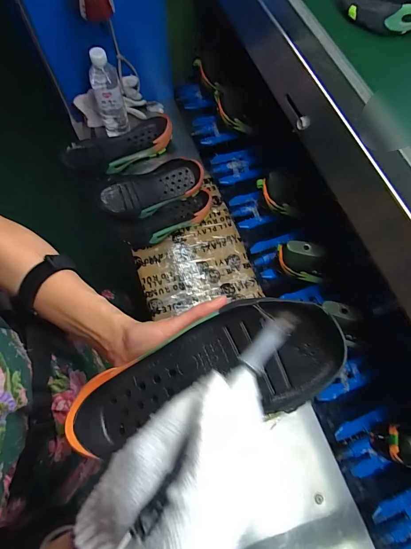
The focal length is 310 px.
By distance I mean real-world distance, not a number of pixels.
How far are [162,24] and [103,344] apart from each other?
786 millimetres

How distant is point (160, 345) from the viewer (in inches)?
11.24

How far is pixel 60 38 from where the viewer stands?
699 millimetres

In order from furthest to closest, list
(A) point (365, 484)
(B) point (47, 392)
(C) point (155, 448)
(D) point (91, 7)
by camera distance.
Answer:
(A) point (365, 484) > (D) point (91, 7) > (B) point (47, 392) > (C) point (155, 448)

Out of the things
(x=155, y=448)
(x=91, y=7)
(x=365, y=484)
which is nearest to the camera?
(x=155, y=448)

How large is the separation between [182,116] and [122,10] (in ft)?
0.925

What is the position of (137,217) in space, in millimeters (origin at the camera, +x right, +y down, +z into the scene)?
(-150, -125, 687)

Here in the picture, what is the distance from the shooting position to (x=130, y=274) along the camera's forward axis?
68.3cm

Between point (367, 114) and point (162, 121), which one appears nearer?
point (367, 114)

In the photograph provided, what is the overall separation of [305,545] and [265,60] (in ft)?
4.568

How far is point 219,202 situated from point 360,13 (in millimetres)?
422

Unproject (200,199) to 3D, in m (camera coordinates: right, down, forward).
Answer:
(-0.012, -0.176, 0.730)

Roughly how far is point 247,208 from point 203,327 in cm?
55.0

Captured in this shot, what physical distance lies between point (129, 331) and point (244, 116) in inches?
27.24

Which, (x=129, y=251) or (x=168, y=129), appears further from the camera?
(x=168, y=129)

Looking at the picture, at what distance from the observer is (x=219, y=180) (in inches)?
32.10

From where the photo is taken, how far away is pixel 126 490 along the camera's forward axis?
0.597 ft

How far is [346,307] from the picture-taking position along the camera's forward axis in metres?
0.576

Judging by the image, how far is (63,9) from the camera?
0.641 metres

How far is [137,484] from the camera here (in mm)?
181

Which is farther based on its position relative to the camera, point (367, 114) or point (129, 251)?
point (129, 251)

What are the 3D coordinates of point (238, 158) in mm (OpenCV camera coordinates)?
(88, -314, 839)

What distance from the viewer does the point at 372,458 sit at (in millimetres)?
596
